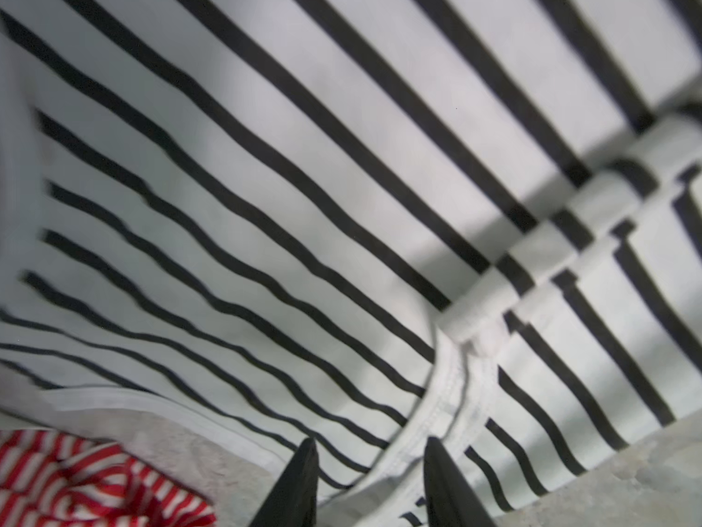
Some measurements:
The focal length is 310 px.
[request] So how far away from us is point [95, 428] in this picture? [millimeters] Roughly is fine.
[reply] 172 millimeters.
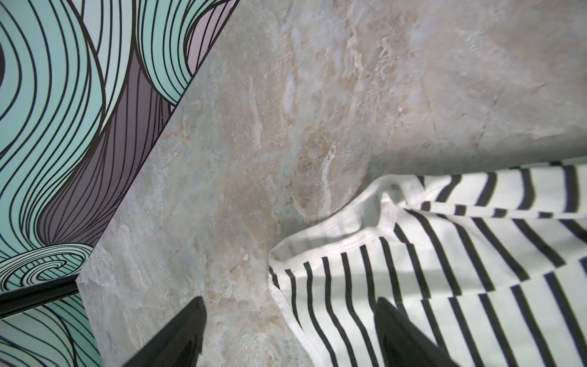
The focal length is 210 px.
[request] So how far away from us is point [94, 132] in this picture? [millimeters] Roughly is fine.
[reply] 276 millimeters.
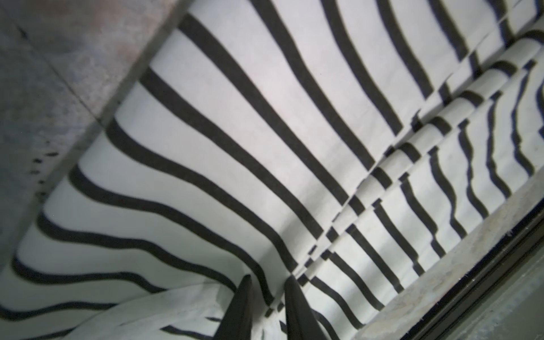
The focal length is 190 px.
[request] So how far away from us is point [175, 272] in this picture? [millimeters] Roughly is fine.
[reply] 87 millimeters.
